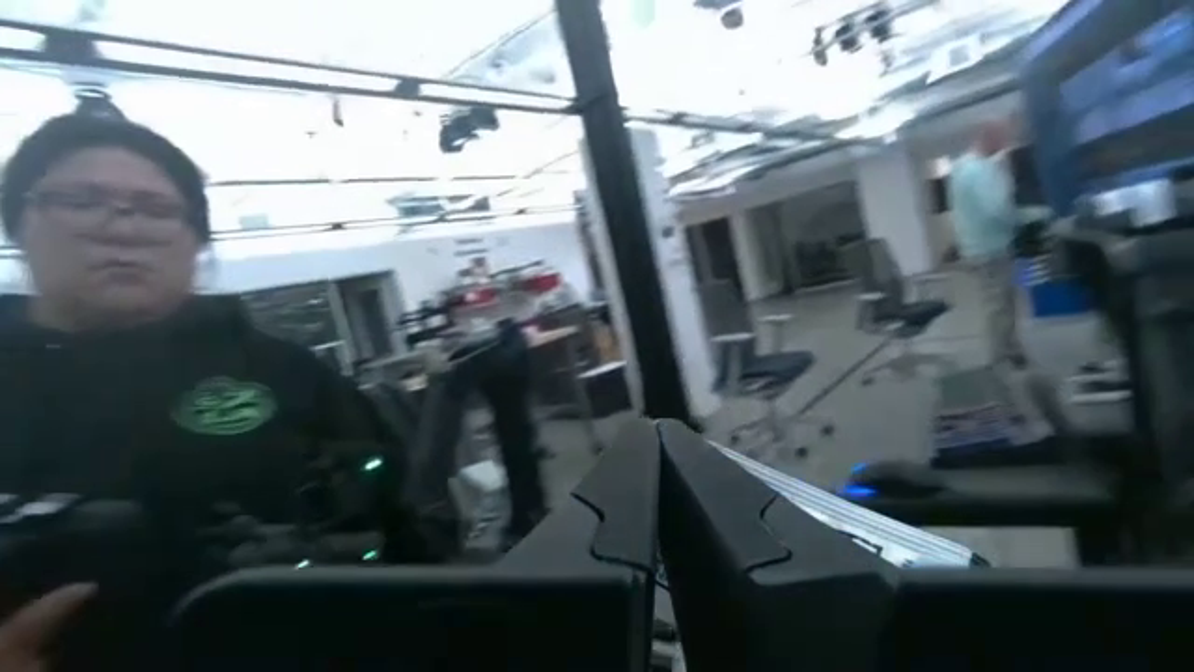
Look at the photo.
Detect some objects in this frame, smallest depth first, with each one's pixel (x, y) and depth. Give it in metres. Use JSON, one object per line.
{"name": "large monitor", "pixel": [1107, 84], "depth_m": 0.833}
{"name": "black computer mouse", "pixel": [896, 478], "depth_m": 0.888}
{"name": "office chair", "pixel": [745, 372], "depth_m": 4.311}
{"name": "office chair", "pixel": [896, 307], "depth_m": 5.028}

